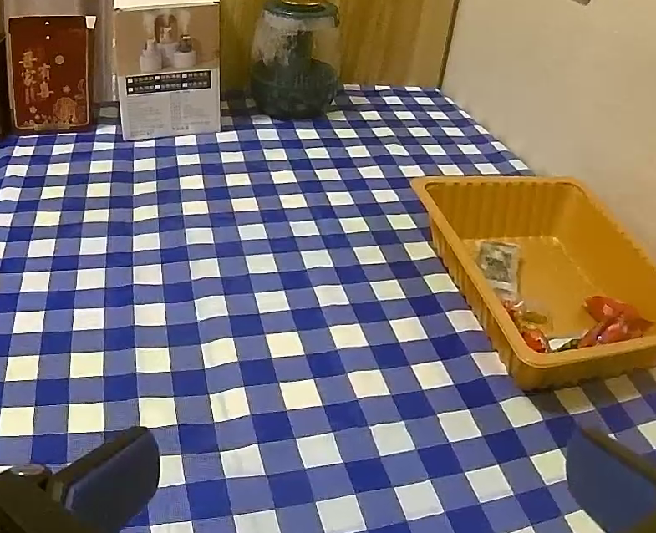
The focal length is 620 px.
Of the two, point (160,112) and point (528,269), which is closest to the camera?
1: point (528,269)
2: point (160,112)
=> 1
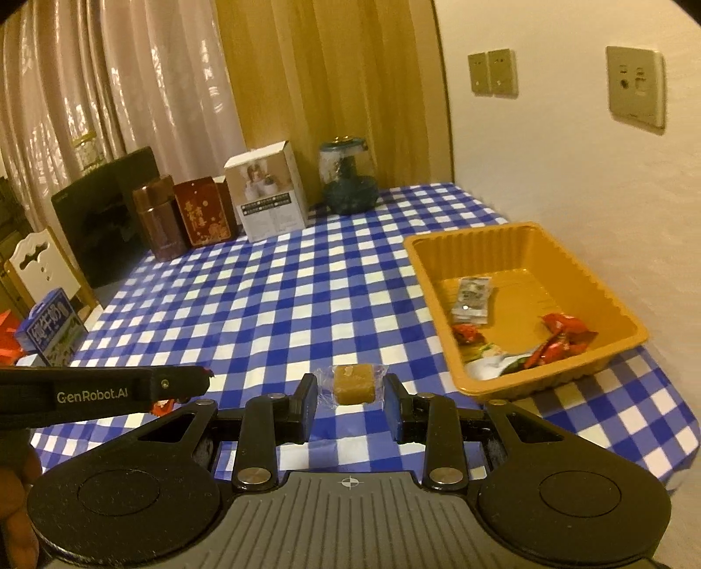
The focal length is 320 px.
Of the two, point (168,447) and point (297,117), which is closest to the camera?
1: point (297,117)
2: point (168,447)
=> 2
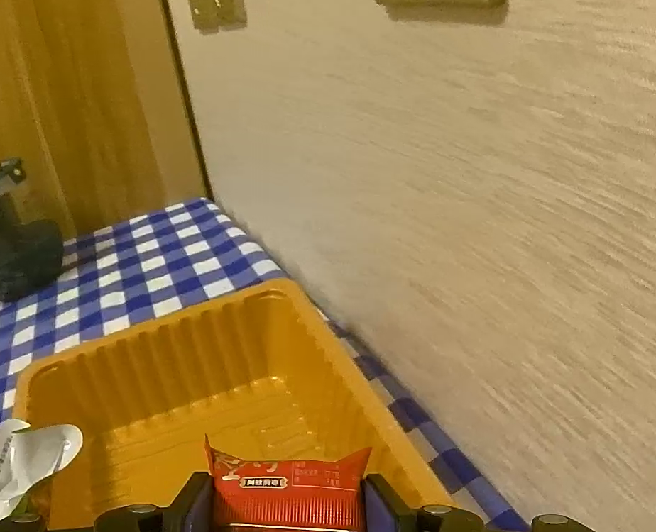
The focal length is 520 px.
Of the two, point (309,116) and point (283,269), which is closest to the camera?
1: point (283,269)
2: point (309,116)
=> 2
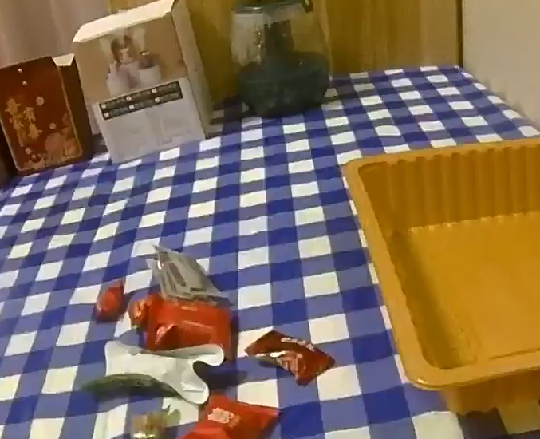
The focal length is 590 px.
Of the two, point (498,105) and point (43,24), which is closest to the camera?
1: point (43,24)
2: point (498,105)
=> 2
